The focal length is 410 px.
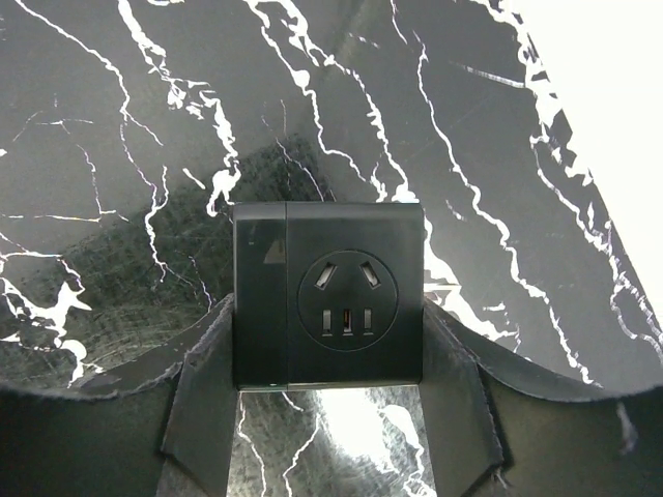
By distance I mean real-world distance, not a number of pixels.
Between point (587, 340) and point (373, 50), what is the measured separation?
0.605 feet

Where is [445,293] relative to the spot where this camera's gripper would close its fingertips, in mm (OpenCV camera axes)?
(56, 0, 49)

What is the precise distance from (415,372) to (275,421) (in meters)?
0.088

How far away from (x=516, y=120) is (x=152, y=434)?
20.3 cm

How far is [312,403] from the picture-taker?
0.617 ft

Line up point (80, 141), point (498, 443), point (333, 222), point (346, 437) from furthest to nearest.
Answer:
point (346, 437), point (80, 141), point (333, 222), point (498, 443)

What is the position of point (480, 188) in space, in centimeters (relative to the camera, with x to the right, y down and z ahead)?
(7.1, -3.1, 19.8)

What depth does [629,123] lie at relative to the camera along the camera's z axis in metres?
0.212

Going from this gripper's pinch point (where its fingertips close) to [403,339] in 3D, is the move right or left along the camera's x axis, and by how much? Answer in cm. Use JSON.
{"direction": "right", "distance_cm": 2.3}

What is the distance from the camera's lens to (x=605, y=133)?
0.211 m

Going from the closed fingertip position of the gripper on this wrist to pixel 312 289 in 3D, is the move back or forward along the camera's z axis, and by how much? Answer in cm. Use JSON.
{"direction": "back", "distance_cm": 2.6}

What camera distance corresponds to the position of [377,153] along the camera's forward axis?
0.616ft

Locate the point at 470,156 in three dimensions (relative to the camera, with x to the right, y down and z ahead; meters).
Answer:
(0.066, -0.047, 0.196)

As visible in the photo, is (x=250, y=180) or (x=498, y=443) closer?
(x=498, y=443)

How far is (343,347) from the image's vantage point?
0.124 metres

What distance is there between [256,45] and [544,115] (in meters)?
0.144

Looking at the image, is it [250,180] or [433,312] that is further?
[250,180]

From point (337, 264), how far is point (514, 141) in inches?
5.15

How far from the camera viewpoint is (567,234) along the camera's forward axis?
0.209m

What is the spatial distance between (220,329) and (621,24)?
24.3 centimetres

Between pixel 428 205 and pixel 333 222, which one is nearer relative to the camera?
pixel 333 222

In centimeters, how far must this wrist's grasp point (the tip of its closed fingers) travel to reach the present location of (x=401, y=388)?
7.4

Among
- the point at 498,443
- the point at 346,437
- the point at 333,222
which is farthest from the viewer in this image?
the point at 346,437

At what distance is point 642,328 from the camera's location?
0.723 feet

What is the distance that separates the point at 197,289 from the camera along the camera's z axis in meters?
0.176

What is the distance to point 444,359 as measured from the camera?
0.335 ft

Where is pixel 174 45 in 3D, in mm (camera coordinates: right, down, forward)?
(-68, -87, 169)
